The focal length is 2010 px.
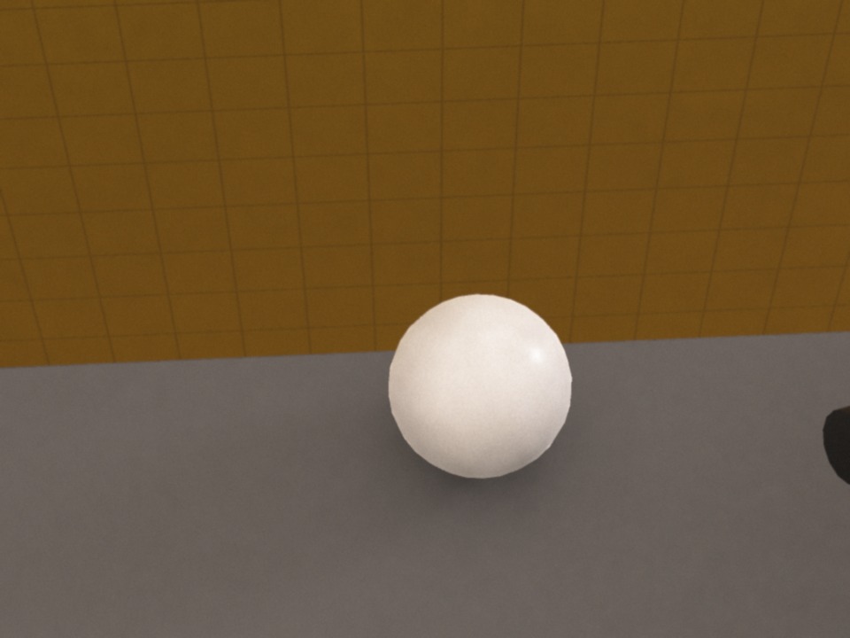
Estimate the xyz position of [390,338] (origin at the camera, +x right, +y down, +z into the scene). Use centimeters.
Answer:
(-2.3, 1.3, 133.6)

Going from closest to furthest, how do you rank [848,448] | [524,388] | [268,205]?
[848,448] → [524,388] → [268,205]

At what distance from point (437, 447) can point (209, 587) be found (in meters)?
0.090

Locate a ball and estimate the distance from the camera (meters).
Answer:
(480, 386), 0.644 meters

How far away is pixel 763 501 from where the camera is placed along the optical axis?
0.684 meters

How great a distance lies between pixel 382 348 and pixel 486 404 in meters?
0.704

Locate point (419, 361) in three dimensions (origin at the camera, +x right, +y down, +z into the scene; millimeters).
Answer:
(-2, 14, 653)

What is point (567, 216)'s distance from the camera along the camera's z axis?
4.064ft

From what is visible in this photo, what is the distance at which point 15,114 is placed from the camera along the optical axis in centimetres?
113.7

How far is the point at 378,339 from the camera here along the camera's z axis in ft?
4.386

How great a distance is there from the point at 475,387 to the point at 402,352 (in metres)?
0.032

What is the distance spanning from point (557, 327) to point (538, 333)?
68.0 centimetres

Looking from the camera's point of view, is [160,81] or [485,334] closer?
[485,334]

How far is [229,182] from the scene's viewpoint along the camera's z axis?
1195mm

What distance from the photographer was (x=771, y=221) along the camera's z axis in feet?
4.112

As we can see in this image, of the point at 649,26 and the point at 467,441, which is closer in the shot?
the point at 467,441

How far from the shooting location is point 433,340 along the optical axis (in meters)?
0.653

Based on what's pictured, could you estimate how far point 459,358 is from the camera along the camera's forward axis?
64.6 centimetres
